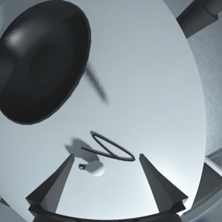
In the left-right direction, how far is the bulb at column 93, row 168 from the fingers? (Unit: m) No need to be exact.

left 0.02

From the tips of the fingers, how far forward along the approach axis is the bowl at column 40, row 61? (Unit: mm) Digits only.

39

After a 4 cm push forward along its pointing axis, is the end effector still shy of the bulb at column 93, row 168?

No

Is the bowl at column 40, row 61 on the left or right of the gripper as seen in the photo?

left

